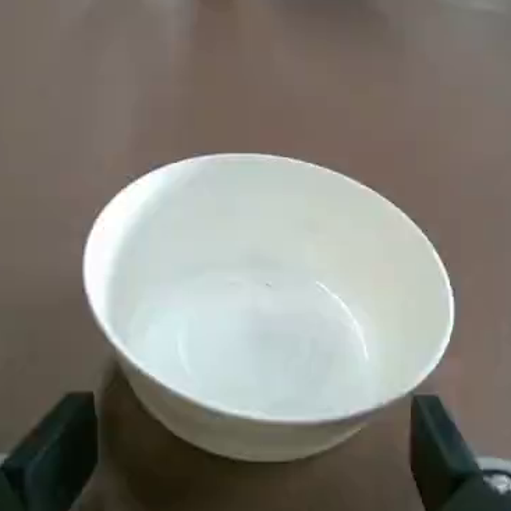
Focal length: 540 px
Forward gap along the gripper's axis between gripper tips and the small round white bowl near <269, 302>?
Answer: Roughly 5.7cm.
